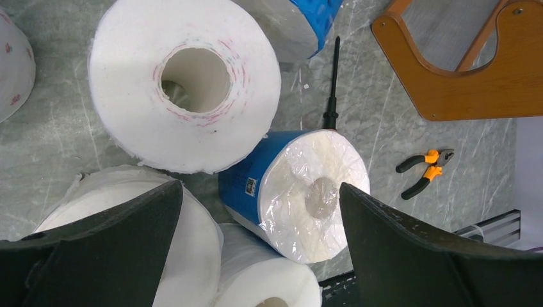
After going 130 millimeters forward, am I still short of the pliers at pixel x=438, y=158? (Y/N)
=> Y.
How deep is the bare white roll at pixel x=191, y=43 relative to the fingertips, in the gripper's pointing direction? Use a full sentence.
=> Only counting the approach direction, the bare white roll at pixel x=191, y=43 is forward of the fingertip plane by 67 millimeters.
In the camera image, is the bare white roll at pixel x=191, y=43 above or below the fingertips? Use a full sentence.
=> In the camera image, the bare white roll at pixel x=191, y=43 is above the fingertips.
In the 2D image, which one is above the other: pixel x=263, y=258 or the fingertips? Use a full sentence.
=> The fingertips appear above pixel x=263, y=258 in the 2D image.
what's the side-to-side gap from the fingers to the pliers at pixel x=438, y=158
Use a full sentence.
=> Measured left/right from the fingertips, the pliers at pixel x=438, y=158 sits 285 millimeters to the right.
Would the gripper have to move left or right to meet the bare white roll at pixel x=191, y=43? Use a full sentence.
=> Relative to my fingers, the bare white roll at pixel x=191, y=43 is on my left.
